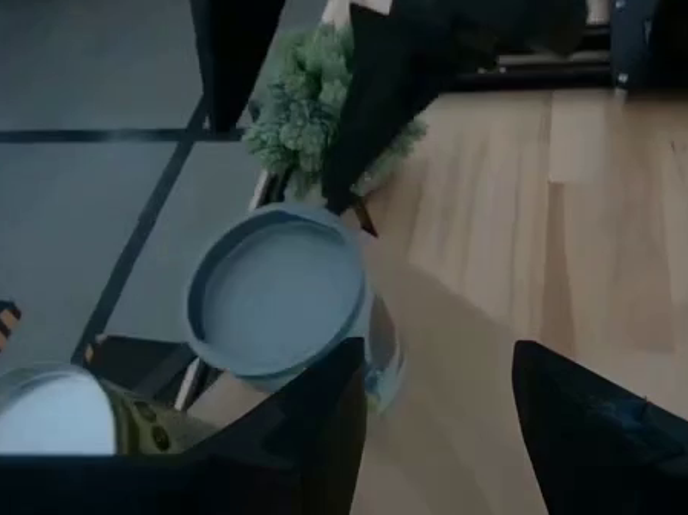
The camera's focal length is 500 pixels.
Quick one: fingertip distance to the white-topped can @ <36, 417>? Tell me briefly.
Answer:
The white-topped can @ <36, 417> is located 12.6 cm from the end effector's fingertips.
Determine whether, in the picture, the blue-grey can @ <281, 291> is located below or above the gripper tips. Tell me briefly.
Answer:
In the picture, the blue-grey can @ <281, 291> is above the gripper tips.
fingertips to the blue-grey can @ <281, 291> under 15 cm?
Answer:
Yep
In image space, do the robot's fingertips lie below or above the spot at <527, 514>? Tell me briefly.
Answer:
The robot's fingertips appear above the spot at <527, 514> in the picture.
